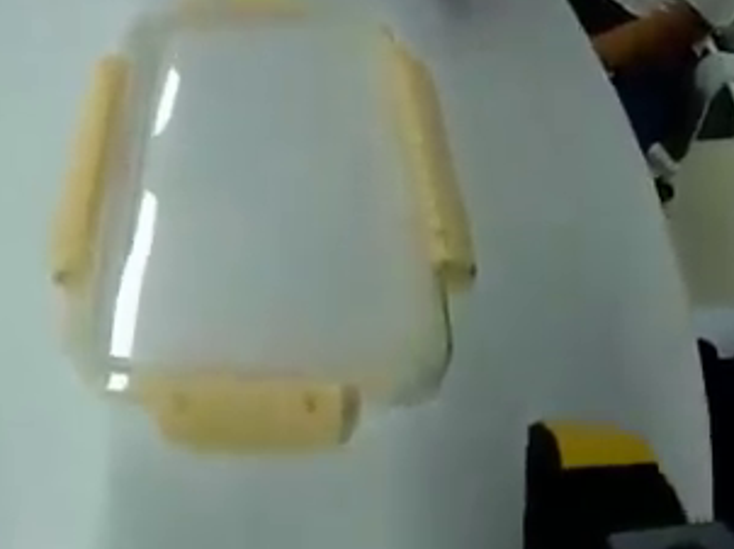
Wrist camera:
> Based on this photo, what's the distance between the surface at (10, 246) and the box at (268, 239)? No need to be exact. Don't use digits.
Eleven centimetres.
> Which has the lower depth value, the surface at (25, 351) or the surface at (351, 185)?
The surface at (25, 351).
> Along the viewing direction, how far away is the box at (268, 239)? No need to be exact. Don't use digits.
Twenty centimetres.
